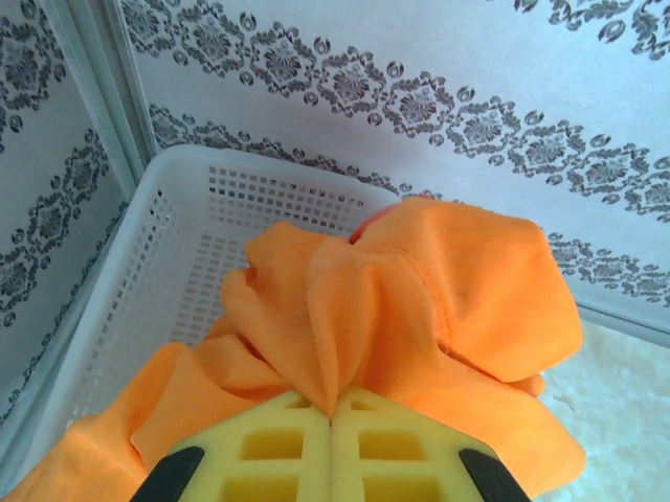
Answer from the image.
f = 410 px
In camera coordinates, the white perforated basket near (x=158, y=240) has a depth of 390 mm.
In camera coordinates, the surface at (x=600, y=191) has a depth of 383 mm.
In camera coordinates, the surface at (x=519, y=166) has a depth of 381 mm.
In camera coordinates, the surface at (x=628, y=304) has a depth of 542 mm.
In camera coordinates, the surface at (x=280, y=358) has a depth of 89 mm.
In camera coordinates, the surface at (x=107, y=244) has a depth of 499 mm.
